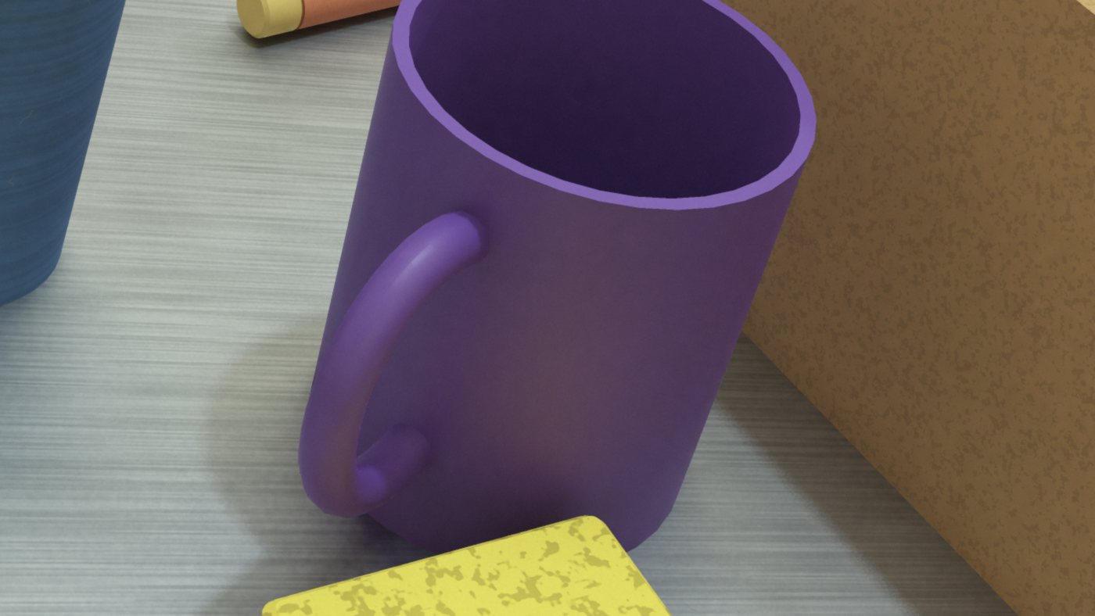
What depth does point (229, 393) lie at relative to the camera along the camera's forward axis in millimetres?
450

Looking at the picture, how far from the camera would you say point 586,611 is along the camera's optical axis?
39.4cm

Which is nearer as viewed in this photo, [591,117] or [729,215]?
[729,215]

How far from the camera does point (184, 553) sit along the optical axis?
415mm

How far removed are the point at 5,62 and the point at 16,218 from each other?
0.140ft

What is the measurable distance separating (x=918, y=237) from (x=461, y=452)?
4.26 inches

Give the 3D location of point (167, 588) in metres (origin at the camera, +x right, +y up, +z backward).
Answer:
(-0.070, -0.052, -0.407)

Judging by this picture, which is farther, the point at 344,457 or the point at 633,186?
the point at 633,186

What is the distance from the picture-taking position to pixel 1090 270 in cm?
41.7

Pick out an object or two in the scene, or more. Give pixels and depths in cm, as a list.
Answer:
- mug (545,269): 38.2 cm

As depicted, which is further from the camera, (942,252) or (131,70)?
(131,70)

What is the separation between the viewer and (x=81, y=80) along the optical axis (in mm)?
422

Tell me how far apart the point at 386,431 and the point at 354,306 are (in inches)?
2.26

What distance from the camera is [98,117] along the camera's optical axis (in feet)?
1.668

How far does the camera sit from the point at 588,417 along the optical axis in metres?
0.405

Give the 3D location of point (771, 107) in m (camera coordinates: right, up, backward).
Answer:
(0.043, 0.038, -0.422)

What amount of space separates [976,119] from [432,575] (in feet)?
0.458

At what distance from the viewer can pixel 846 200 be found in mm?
466
